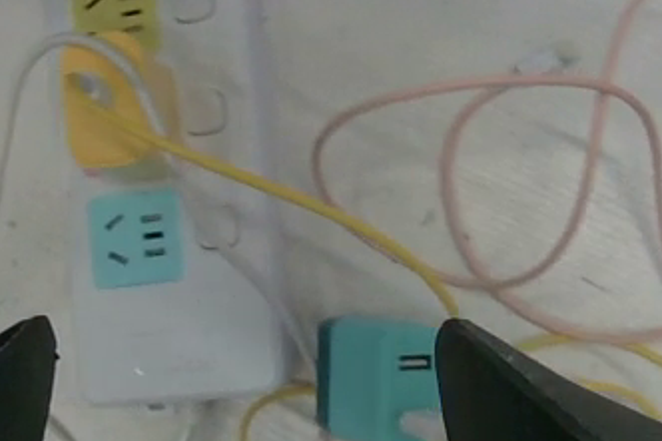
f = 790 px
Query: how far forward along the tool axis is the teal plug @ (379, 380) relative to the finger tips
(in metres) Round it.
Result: approximately 0.05 m
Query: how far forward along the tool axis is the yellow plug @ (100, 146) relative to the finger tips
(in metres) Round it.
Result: approximately 0.10 m
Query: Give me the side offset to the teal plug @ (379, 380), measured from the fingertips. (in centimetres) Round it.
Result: 4 cm to the right
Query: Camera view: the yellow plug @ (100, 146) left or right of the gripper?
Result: left
